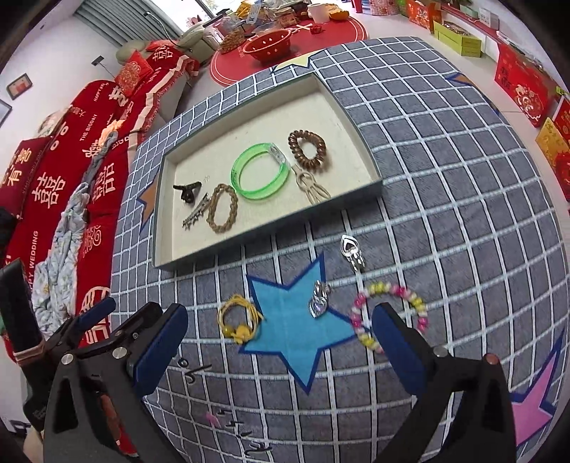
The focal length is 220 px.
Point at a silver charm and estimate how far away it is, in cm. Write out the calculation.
Position in the image: (349, 245)
Edges: (345, 234), (358, 270)
Size in the image = √((358 - 345)² + (270 - 234)²) = 38 px
Actual size ≈ 3.5 cm
Distance from the camera = focal length · actual size / size in the image = 220 · 3.5 / 38 = 20.3 cm
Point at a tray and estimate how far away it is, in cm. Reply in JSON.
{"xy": [301, 103], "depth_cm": 27.1}
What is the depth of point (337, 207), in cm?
20.1
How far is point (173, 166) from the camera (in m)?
0.35
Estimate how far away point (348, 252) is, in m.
0.20
